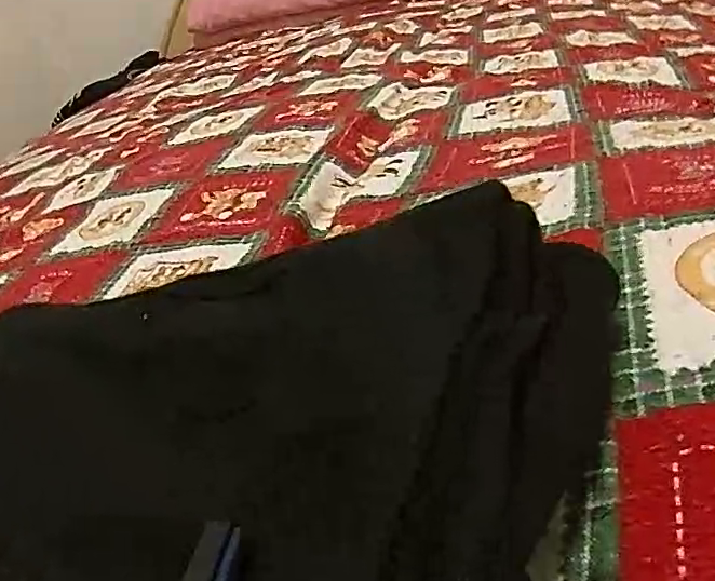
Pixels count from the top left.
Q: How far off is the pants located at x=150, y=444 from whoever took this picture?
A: 149 mm
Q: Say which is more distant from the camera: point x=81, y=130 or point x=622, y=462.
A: point x=81, y=130
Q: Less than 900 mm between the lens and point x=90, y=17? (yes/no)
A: no
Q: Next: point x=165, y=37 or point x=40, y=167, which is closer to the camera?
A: point x=40, y=167
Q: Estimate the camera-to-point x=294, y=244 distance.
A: 330 mm
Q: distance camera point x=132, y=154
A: 602 mm
